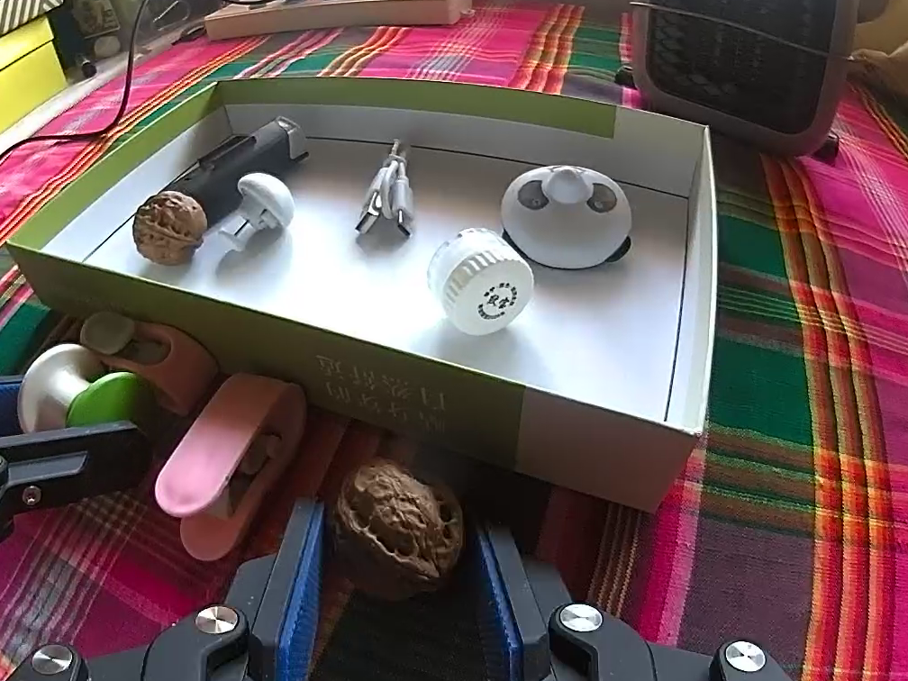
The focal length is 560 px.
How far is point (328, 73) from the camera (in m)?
0.331
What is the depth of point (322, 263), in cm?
19.5
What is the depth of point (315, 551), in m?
0.105
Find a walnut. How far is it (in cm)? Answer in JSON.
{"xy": [396, 524], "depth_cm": 10.4}
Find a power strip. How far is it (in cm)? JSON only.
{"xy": [427, 4], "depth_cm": 37.9}
